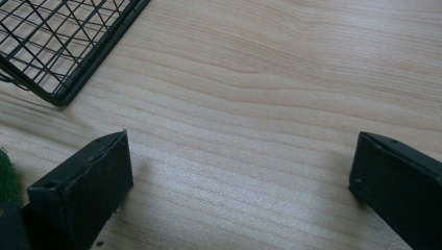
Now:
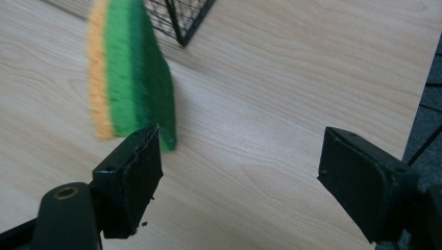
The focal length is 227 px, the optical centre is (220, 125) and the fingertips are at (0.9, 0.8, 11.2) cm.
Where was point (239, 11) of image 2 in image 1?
[167, 41]
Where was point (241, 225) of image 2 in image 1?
out of view
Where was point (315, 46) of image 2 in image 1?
[307, 79]
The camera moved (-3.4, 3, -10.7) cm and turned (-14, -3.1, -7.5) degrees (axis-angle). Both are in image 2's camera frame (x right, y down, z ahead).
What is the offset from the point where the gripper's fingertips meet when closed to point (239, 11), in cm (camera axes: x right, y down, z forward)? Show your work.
Match in image 1: (167, 41)
Lens distortion: small
Without the rotation = (167, 41) rotated by (14, 3.1, 7.5) degrees = (190, -35)
Shift in x = 190 − 239 = -49 px
Pixels from centre = 190 − 220 = -30 px
Depth = (focal length × move right − pixels from centre × move ahead) / shift = (227 × (-3.4) − (-30) × (-10.7)) / (-49) = (-771.8 − 321) / (-49) = -1092.8 / (-49) = 22.3 cm
Right of the camera = (x − centre x) × depth / focal length = (239 − 220) × 22.3 / 227 = 1.9 cm
Down from the camera = (y − centre y) × depth / focal length = (11 − 125) × 22.3 / 227 = -11.2 cm
Offset = (right, down, depth) − fingertips = (1.9, -11.2, 22.3) − (0.9, 0.8, 11.2) = (1.0, -12.0, 11.1) cm
Would the fingertips close on that exact spot? no
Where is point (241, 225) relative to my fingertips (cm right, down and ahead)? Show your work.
Match in image 1: out of view, so can't triangulate
Depth by eye ≈ 18.2 cm
Right of the camera = (x − centre x) × depth / focal length = (241 − 220) × 18.2 / 227 = 1.7 cm
Down from the camera = (y − centre y) × depth / focal length = (225 − 125) × 18.2 / 227 = 8.0 cm
Offset = (right, down, depth) − fingertips = (1.7, 8.0, 18.2) − (0.9, 0.8, 11.2) = (0.8, 7.2, 7.0) cm
Would the fingertips close on that exact spot? no
